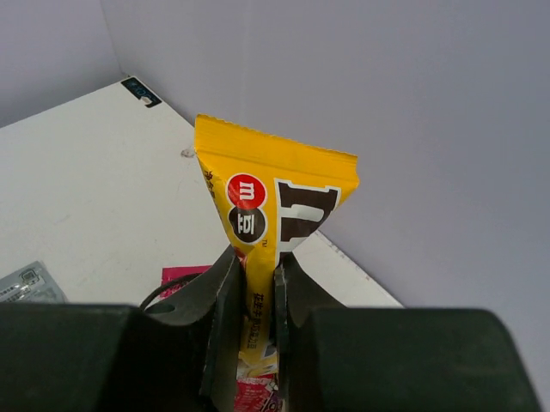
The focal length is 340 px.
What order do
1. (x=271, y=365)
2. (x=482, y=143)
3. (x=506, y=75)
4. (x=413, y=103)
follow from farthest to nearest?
(x=413, y=103) > (x=482, y=143) > (x=506, y=75) > (x=271, y=365)

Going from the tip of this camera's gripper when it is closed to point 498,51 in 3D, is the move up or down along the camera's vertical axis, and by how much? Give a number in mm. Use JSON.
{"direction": "up", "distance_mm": 138}

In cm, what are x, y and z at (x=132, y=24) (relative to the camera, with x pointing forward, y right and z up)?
(63.7, -27.3, 35.8)

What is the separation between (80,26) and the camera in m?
0.65

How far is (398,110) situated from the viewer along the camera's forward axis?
34.1 centimetres

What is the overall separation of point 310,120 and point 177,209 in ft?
0.88

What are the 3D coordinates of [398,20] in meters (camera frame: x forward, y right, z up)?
(0.292, 0.108, 0.168)

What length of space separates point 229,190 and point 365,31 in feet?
0.94

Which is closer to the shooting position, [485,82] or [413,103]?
[485,82]

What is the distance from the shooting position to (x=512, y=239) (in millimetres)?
327

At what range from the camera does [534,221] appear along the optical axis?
30.3 centimetres

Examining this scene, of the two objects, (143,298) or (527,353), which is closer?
(527,353)

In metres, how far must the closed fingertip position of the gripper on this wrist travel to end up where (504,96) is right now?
0.25

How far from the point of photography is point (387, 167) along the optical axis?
39.4 cm

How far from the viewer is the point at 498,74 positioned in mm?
261

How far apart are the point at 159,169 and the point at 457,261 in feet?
1.62

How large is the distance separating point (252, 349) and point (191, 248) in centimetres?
42.1

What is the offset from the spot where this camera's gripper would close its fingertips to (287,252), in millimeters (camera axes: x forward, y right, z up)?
(-29, 11, 2)

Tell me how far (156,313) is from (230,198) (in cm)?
4.9

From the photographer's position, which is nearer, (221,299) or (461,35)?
(221,299)

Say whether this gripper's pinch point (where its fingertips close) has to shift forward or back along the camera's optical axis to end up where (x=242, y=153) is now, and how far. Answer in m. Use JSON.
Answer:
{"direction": "back", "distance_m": 0.033}

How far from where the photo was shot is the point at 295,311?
0.07 m

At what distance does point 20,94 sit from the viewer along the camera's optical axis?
647 mm

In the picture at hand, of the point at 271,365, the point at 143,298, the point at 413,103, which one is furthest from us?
the point at 143,298

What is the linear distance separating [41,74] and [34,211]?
1.001 ft

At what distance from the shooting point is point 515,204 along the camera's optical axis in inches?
12.09

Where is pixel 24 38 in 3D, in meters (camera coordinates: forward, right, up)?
(0.597, -0.449, 0.310)
